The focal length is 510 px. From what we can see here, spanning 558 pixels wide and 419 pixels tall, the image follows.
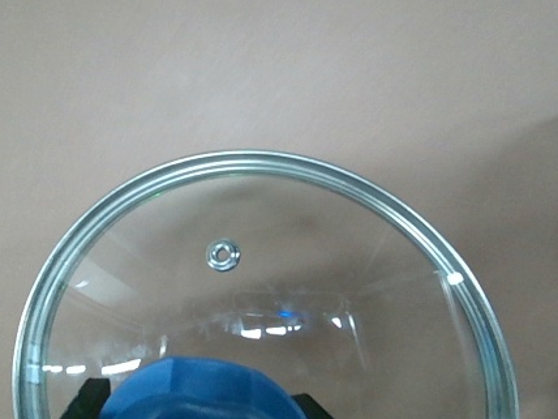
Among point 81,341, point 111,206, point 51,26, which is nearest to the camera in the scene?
point 111,206

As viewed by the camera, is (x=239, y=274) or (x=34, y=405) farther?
(x=239, y=274)

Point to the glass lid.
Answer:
(262, 270)

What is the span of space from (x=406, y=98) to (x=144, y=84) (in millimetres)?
156

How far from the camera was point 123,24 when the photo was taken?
29.4 centimetres

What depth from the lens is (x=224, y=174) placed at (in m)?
0.178

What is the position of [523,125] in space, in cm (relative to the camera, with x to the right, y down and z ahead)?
(14.3, -4.9, 30.9)

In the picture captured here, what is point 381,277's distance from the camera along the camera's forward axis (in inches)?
11.84

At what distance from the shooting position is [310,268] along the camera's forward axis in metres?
0.298

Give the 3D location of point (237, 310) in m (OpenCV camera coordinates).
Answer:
(-0.024, 0.059, 0.296)

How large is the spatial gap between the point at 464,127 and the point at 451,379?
5.82 inches

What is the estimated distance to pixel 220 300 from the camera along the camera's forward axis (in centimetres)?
29.5

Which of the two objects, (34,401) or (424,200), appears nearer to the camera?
(34,401)

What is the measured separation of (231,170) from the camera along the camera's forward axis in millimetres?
177

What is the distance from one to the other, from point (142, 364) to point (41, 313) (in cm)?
7.1

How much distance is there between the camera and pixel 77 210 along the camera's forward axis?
0.305 metres

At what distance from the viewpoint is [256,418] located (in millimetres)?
120
